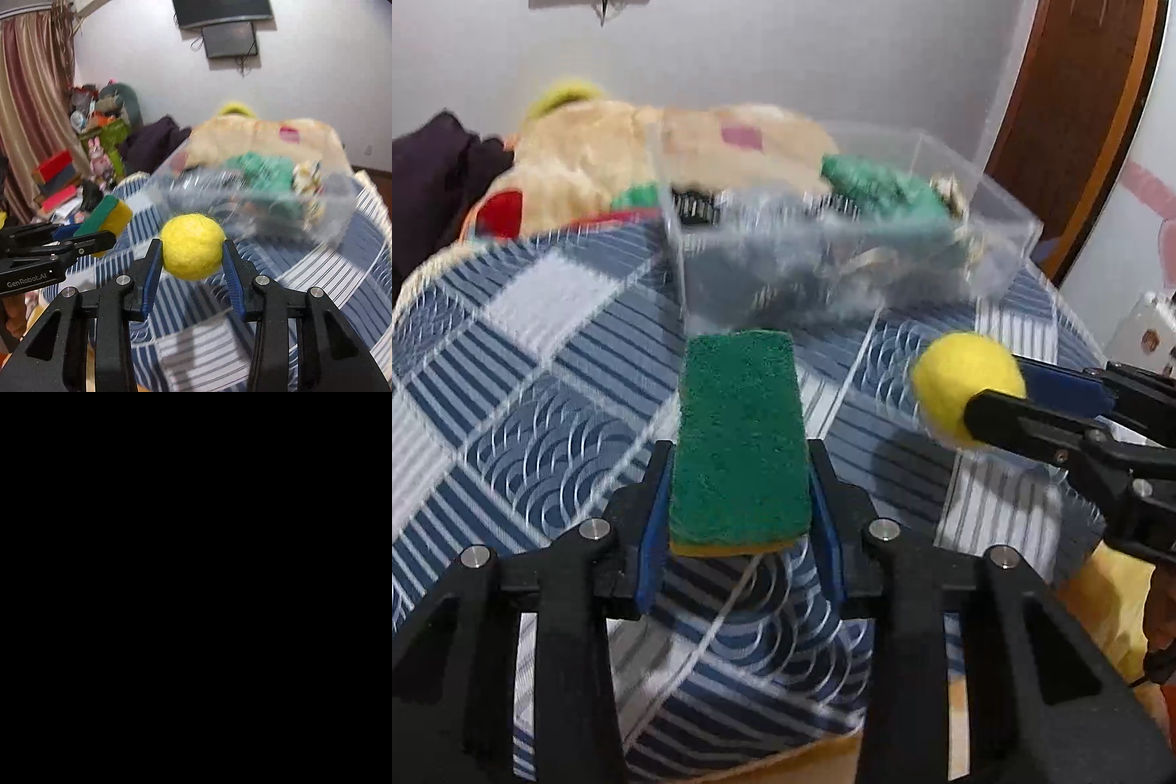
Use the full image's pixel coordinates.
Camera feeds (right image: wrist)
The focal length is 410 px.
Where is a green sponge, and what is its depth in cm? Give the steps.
Pixel: (740, 439)
Edge pixels: (677, 443), (806, 443)
Size in the image = 806 - 677 = 129 px
Actual size ~ 3.3 cm
Distance = focal length * actual size / size in the image = 410 * 3.3 / 129 = 10.5 cm
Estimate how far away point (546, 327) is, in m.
0.22
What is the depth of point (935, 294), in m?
0.26
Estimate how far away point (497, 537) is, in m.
0.14
